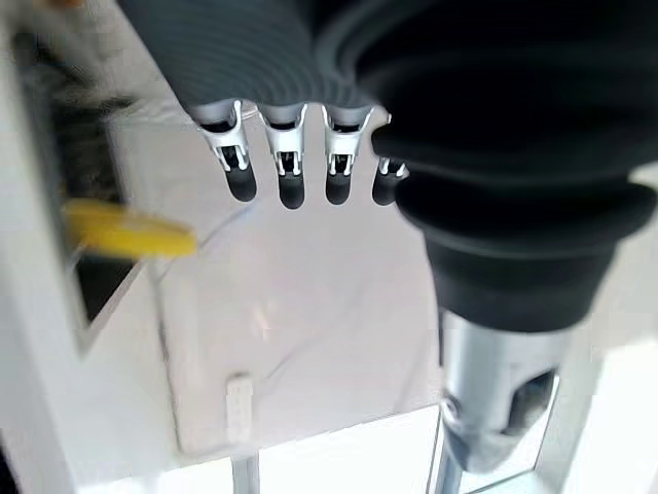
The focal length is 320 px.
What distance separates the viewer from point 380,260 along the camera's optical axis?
1008mm

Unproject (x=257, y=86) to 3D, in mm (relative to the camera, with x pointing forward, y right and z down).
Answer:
(81, -19, -45)

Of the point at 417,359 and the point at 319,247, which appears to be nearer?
the point at 319,247

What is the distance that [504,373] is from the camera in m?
0.069

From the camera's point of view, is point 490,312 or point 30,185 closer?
point 490,312

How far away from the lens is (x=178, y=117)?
0.724 m

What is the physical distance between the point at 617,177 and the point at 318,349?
1.014 m

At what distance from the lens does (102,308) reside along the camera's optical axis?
38.8cm

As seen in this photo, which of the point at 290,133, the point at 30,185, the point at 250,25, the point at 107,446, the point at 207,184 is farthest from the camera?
the point at 207,184

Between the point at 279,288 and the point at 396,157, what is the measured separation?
2.864 feet

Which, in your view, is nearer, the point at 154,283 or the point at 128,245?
the point at 128,245

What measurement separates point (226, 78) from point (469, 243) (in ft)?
0.223

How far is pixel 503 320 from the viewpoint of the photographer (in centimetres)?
6.3

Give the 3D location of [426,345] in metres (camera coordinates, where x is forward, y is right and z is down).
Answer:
(1.168, 0.341, 0.286)

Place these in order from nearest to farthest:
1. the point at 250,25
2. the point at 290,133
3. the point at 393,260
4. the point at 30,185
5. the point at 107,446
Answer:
1. the point at 250,25
2. the point at 290,133
3. the point at 30,185
4. the point at 107,446
5. the point at 393,260

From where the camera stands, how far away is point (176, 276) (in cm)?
81.6

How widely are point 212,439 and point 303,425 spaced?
0.936ft

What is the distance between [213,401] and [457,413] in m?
1.008

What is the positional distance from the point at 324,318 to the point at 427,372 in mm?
495

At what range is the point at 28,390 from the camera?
26.7 centimetres

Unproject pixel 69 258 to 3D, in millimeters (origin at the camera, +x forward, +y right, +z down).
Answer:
(319, -258, -8)

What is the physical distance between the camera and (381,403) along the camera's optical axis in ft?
3.856

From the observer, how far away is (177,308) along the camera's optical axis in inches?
32.99
